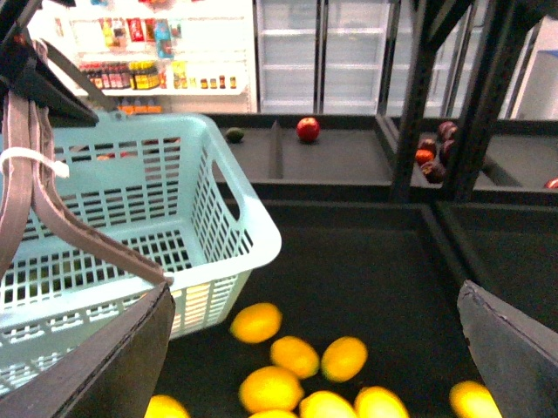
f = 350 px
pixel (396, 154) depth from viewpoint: 86.4 cm
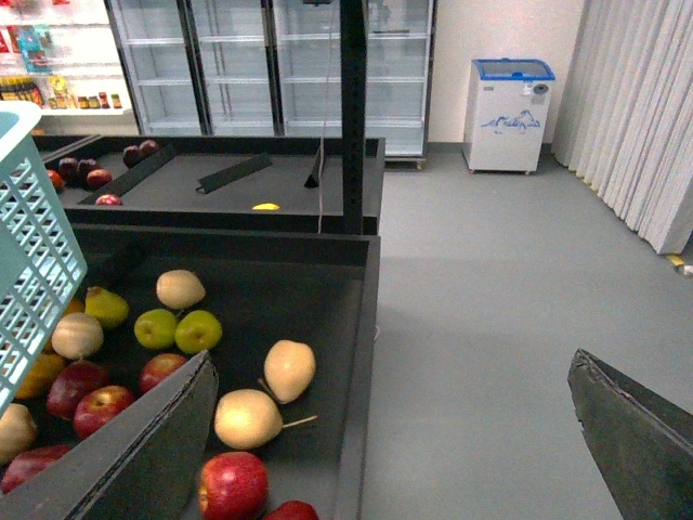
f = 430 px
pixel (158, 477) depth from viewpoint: 7.6 cm
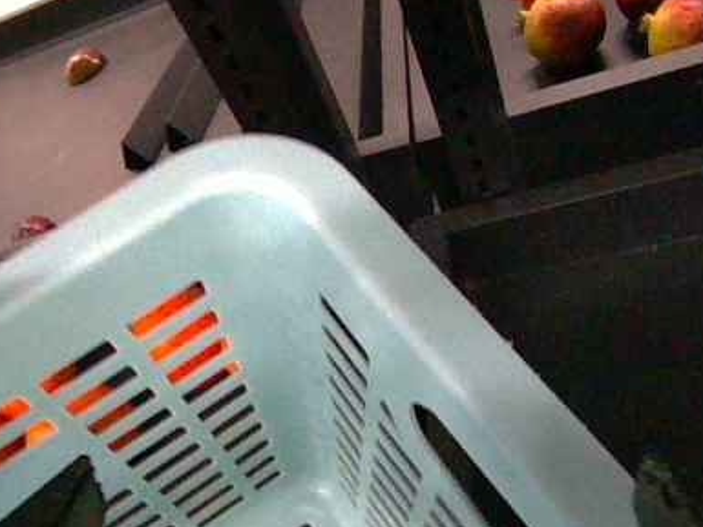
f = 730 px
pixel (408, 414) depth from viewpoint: 18.6 cm
